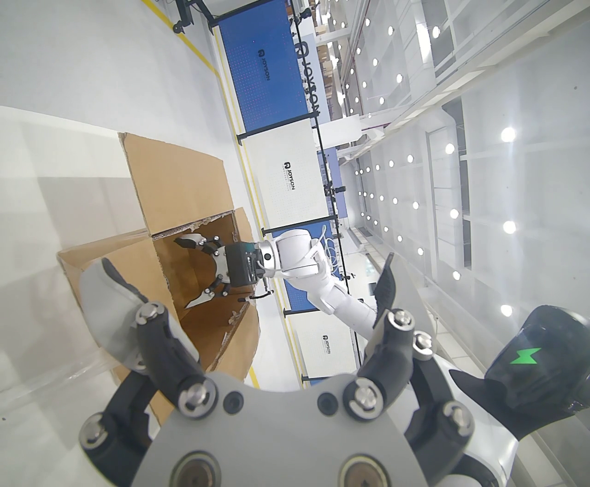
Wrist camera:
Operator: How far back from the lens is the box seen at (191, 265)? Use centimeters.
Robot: 59 centimeters
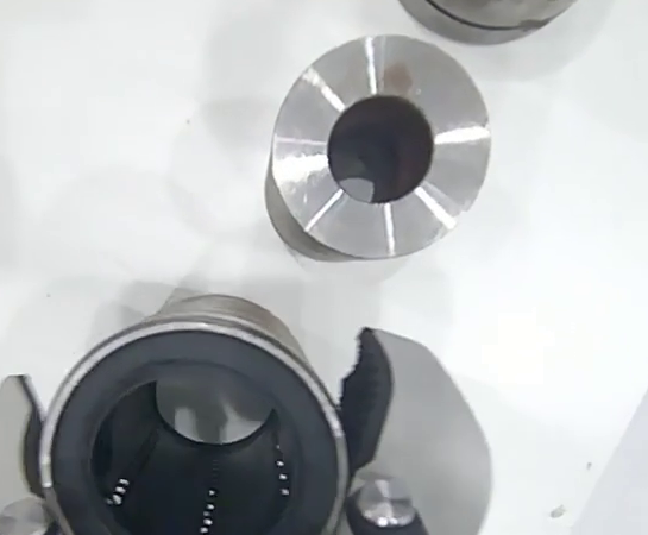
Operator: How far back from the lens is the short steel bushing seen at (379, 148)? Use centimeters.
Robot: 11 centimeters
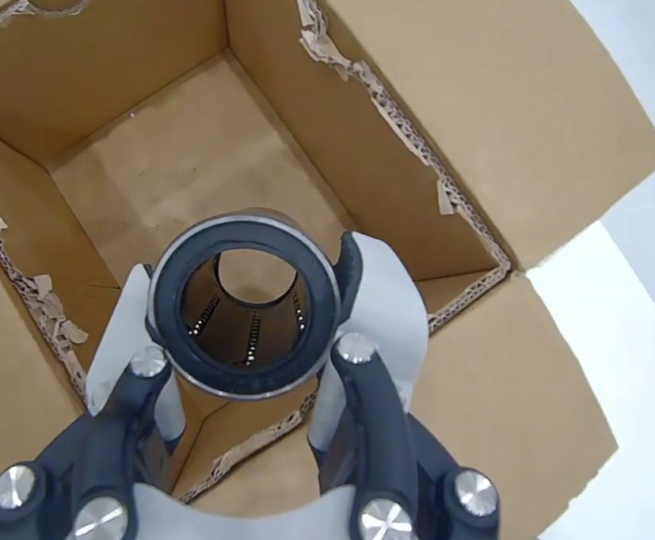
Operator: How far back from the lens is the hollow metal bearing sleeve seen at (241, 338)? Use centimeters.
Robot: 11 centimeters
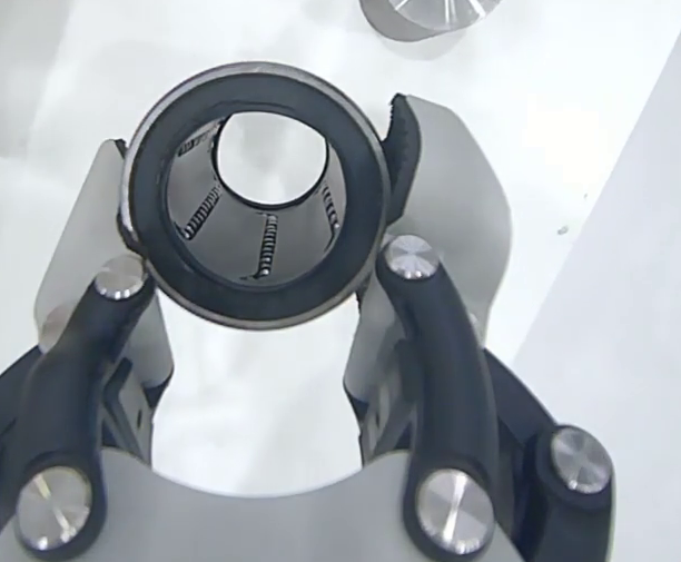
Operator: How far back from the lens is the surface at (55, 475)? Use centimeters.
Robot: 6 centimeters
